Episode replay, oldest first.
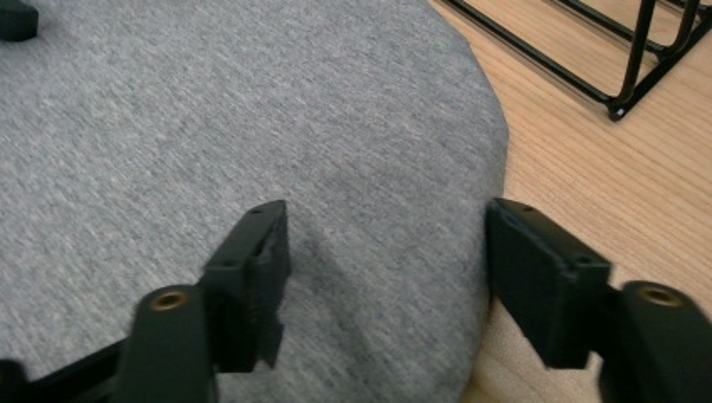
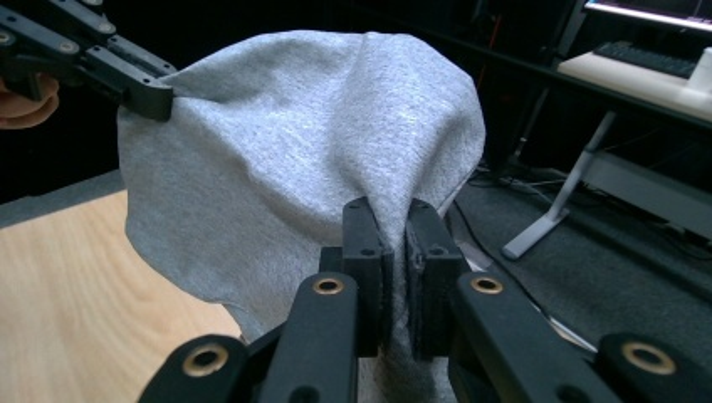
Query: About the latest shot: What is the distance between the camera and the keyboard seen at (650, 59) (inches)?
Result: approx. 45.3 inches
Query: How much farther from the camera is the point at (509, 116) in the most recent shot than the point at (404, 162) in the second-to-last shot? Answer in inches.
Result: 70.4 inches
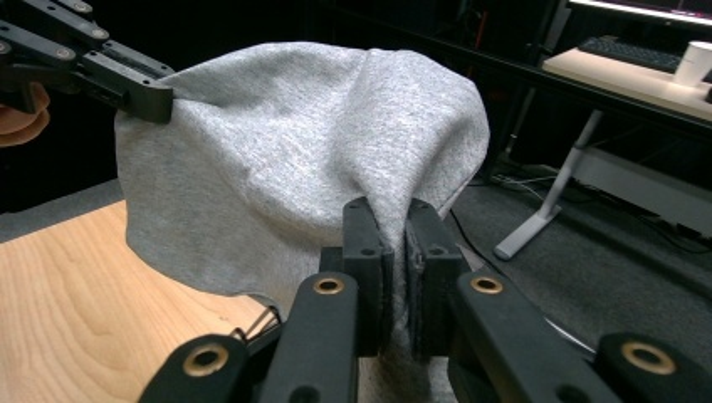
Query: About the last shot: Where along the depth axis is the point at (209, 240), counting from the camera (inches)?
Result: approx. 8.2 inches
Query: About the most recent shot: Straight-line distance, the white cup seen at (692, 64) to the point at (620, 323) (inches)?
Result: approx. 33.5 inches
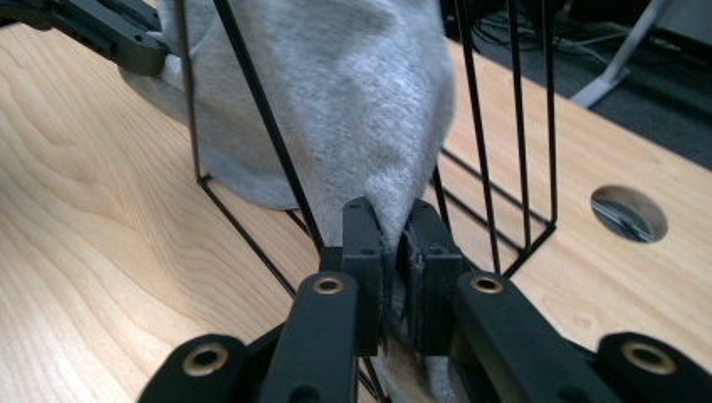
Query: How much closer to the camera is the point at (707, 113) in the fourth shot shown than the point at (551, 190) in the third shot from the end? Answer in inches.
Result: 21.0 inches
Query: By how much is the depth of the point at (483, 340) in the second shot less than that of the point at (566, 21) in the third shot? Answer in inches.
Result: 59.3 inches
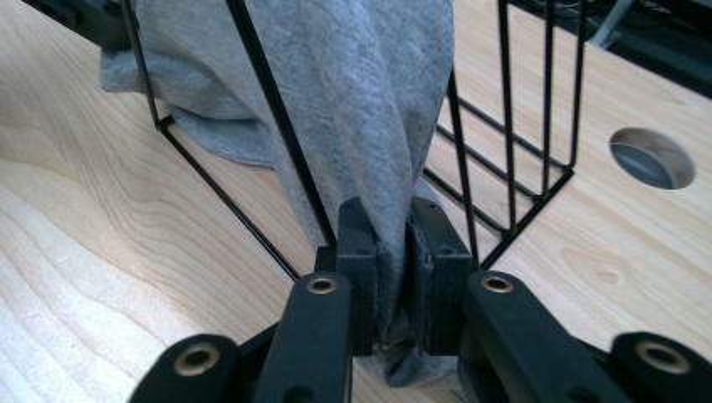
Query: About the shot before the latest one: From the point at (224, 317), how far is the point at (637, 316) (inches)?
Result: approx. 9.4 inches
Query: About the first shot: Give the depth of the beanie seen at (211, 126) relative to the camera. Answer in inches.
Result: approx. 4.9 inches
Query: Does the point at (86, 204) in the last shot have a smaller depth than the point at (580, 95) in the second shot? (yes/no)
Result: yes
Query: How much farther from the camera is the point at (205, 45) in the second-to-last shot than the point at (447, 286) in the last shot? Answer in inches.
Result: 3.3 inches
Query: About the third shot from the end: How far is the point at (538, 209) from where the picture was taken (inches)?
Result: approx. 68.6 inches
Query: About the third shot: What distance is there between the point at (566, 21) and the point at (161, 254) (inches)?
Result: approx. 74.3 inches
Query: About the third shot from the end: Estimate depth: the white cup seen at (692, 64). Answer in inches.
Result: approx. 37.1 inches
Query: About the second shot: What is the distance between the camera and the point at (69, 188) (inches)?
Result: approx. 57.5 inches
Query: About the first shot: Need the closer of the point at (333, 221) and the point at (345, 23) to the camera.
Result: the point at (333, 221)
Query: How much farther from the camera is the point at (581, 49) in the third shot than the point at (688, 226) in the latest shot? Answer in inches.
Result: 37.8 inches
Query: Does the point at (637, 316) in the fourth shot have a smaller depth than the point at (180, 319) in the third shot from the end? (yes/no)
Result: yes
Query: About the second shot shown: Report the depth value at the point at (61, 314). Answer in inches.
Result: approx. 15.1 inches
